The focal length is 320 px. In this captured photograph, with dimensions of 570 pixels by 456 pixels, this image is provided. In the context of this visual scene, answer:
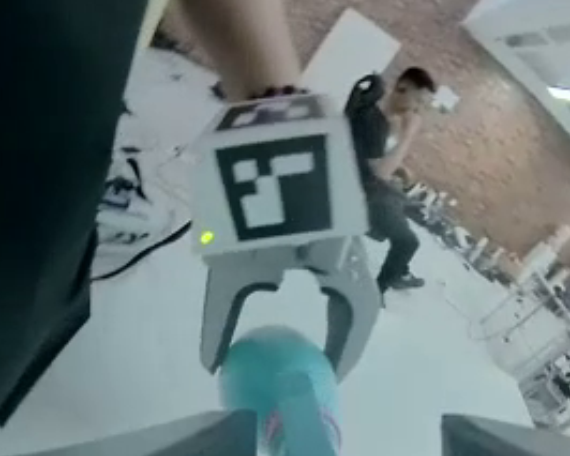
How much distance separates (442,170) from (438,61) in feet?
5.15

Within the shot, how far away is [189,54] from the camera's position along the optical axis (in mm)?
4123

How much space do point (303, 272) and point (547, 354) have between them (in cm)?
165.6

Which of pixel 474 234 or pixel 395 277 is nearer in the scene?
pixel 395 277

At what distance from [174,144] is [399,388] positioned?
235.5 cm

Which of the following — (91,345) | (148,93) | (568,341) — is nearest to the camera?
(91,345)

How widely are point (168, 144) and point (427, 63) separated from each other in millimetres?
3546

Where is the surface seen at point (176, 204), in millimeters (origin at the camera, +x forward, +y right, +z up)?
(1858, -620, 138)

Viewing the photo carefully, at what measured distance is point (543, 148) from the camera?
390.3 cm

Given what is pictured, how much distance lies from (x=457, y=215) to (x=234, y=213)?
5.25 meters

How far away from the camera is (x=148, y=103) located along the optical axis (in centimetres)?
273.5

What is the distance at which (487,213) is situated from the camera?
4.51 meters

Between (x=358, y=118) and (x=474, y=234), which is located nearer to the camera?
(x=358, y=118)

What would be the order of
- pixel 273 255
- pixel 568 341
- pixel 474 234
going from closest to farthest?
pixel 273 255 < pixel 568 341 < pixel 474 234

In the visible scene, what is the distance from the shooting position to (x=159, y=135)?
7.779ft

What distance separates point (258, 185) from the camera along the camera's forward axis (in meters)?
0.15

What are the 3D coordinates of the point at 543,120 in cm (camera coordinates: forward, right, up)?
(375.3, 371.9, 169.3)

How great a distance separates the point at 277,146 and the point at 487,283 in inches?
172.11

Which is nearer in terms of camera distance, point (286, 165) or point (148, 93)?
point (286, 165)

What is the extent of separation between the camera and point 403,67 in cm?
398.5

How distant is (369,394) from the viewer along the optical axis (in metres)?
0.41

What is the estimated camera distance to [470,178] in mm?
4367

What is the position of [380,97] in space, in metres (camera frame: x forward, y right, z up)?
(1.665, 0.501, 0.727)
